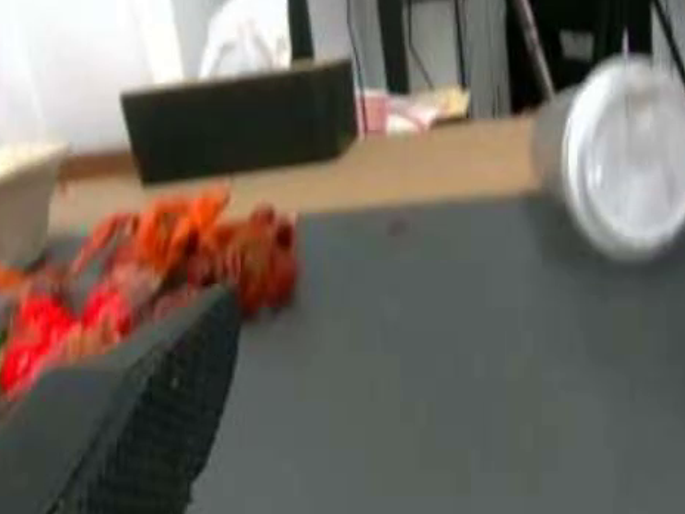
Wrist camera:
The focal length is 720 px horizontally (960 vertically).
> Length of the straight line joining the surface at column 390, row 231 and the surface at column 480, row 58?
1.691 m
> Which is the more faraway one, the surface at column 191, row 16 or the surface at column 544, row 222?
the surface at column 191, row 16
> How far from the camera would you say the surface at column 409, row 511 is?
0.273 m
